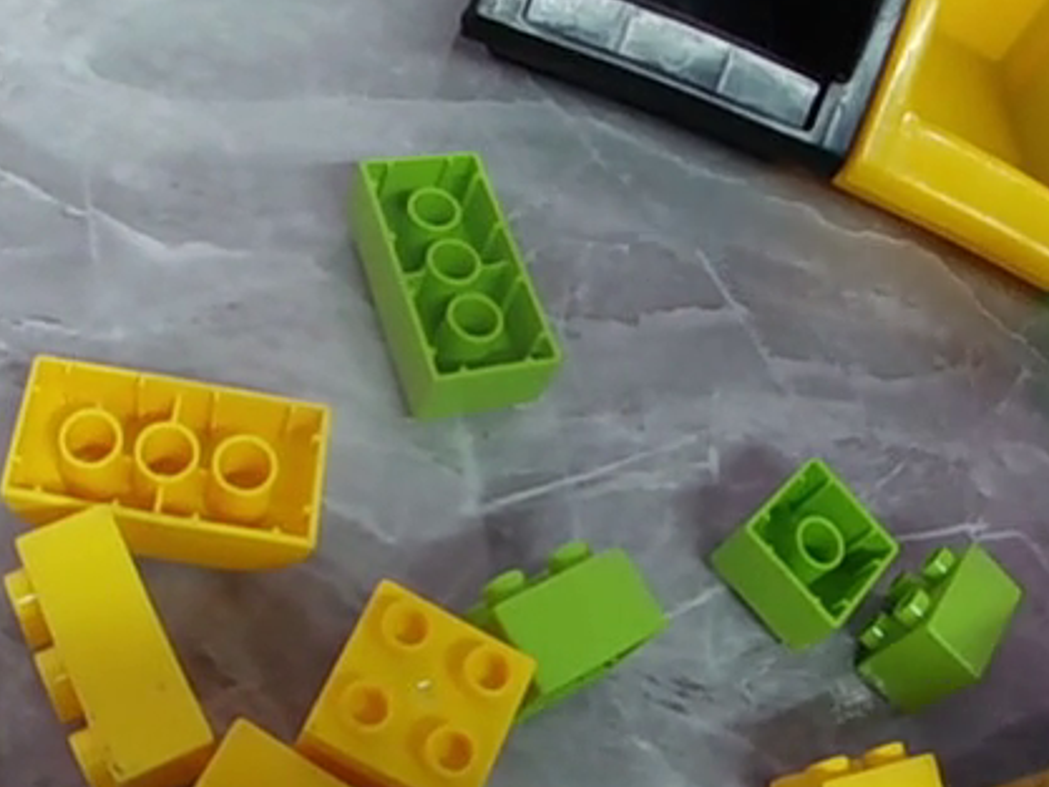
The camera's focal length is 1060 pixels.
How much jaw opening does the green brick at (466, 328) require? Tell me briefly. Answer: About 0.036 meters.
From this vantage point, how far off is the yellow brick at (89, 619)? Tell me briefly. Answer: 0.169 meters from the camera.
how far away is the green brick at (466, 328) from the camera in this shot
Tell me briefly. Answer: Around 0.245 meters.
